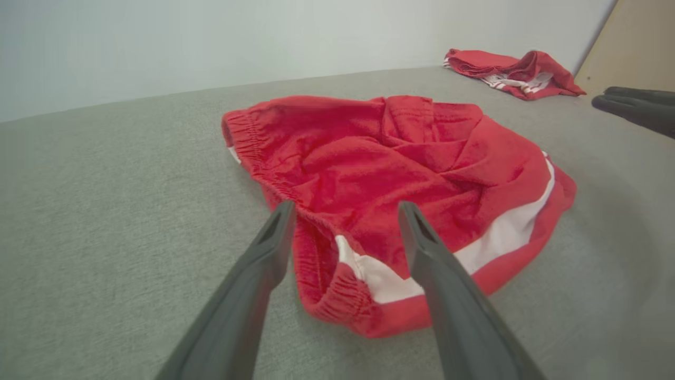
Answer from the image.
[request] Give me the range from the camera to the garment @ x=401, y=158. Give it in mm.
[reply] 192 mm.
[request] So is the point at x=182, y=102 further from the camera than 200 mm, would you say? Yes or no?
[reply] Yes.
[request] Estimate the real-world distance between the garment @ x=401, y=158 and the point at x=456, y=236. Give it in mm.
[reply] 71 mm.
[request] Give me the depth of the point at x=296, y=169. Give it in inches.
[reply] 7.9 in.
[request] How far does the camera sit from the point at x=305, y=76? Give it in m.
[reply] 0.623 m.
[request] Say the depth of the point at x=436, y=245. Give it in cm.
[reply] 8.4 cm.
